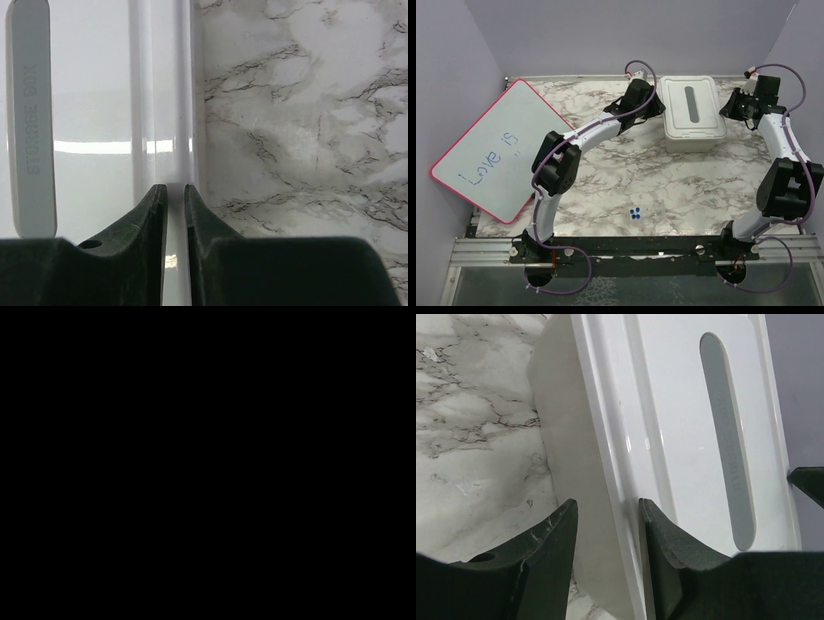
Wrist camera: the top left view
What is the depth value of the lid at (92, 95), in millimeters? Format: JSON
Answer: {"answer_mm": 161}
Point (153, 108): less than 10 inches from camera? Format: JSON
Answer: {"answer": true}
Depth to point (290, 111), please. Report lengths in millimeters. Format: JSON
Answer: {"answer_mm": 284}
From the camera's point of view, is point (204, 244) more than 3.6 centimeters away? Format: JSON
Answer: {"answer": true}
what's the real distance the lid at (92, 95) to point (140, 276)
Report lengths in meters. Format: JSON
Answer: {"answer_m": 0.124}
